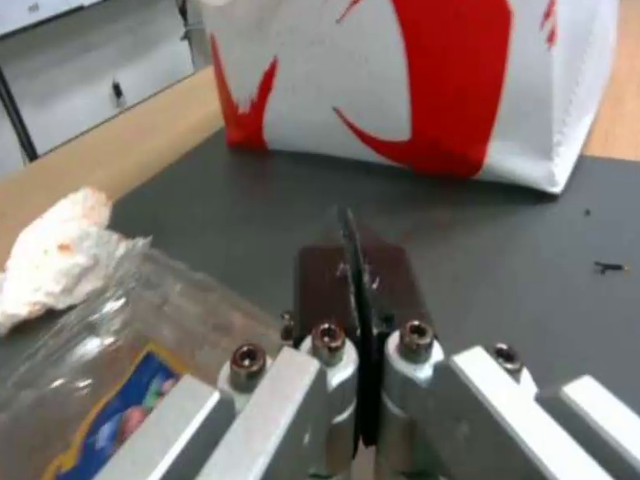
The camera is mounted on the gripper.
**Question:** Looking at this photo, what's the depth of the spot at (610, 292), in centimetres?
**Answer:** It's about 17.9 centimetres away.

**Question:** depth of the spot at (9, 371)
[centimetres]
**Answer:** Maybe 21.2 centimetres.

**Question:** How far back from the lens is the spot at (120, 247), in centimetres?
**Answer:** I'd estimate 24.7 centimetres.

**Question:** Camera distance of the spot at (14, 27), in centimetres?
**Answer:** Looks like 208.0 centimetres.

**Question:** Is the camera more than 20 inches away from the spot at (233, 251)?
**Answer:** No

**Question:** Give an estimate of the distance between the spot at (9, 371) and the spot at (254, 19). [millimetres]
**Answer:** ~212 millimetres

